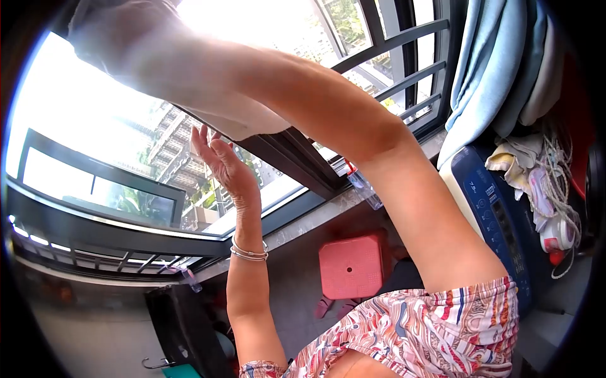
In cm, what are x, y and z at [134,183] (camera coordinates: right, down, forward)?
(-104.7, -3.1, 85.5)

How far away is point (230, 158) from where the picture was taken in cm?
24.9

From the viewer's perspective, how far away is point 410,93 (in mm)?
535

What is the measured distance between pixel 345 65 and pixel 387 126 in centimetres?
21.0

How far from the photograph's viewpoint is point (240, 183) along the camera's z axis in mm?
262

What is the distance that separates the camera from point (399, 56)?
1.277 feet

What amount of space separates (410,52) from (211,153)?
53.0 centimetres

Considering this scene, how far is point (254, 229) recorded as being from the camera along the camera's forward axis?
285 millimetres

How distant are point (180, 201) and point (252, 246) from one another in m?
0.990

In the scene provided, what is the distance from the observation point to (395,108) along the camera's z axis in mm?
639

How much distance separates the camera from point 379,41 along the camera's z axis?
0.254 m

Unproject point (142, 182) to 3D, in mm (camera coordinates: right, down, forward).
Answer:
(-965, -36, 866)

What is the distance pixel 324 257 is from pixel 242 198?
26.22 inches

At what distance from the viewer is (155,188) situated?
898 mm

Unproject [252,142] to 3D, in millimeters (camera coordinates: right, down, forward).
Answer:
(-87, -80, 319)

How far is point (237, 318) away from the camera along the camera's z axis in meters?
0.244
